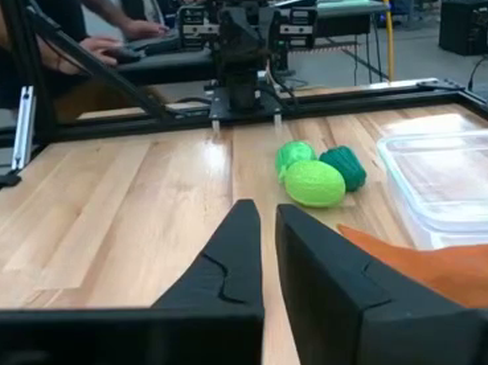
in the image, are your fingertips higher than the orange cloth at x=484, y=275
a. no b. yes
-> b.
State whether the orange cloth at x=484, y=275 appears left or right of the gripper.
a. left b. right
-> b.
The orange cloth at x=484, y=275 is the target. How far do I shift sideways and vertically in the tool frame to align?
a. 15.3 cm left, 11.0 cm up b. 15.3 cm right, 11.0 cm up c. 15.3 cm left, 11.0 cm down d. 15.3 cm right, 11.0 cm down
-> d.
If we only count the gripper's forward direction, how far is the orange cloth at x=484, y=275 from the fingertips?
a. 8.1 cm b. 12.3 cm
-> b.
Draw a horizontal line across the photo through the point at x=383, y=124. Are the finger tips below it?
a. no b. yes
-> b.
